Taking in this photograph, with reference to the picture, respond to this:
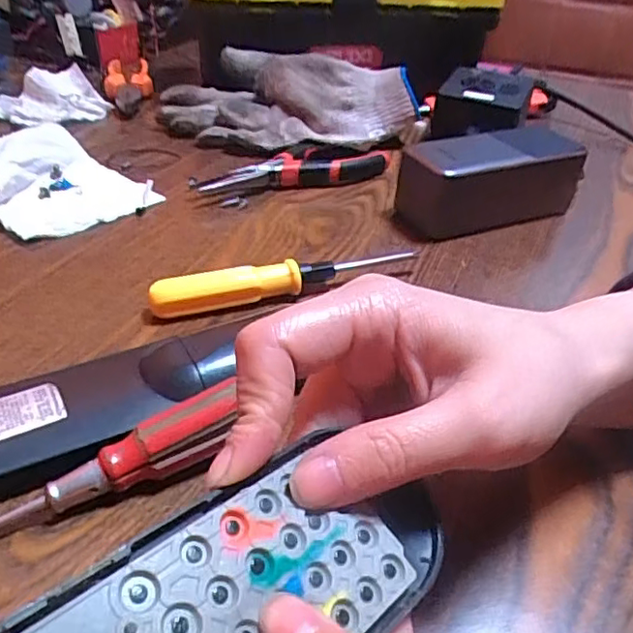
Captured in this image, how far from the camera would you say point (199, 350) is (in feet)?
0.89

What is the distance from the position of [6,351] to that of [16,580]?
126mm

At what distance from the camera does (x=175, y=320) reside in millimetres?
323

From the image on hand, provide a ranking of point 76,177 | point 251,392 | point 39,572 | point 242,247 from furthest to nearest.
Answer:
1. point 76,177
2. point 242,247
3. point 39,572
4. point 251,392

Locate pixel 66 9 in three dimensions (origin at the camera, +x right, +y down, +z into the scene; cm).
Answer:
(-26.6, -32.7, 63.8)

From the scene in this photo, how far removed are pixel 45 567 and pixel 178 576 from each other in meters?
0.11

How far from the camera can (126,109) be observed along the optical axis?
0.56 m

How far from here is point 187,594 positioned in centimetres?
12.6

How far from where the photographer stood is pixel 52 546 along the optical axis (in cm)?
21.4

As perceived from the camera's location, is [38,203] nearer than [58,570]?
No

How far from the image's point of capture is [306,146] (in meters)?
0.50

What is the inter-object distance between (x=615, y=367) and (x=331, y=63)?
0.42 metres

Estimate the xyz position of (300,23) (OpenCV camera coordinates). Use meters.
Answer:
(-0.014, -0.264, 0.541)

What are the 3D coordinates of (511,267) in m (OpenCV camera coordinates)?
(0.128, -0.032, 0.394)

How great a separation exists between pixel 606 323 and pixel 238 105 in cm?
41.3

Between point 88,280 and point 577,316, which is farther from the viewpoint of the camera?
point 88,280

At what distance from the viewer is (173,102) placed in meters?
0.52

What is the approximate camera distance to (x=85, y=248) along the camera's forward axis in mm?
372

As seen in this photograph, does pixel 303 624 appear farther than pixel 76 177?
No

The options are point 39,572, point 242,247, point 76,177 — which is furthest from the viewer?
point 76,177

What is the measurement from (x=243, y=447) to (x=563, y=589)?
0.462 feet

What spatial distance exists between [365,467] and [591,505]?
0.14 m

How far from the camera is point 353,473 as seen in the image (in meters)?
0.15
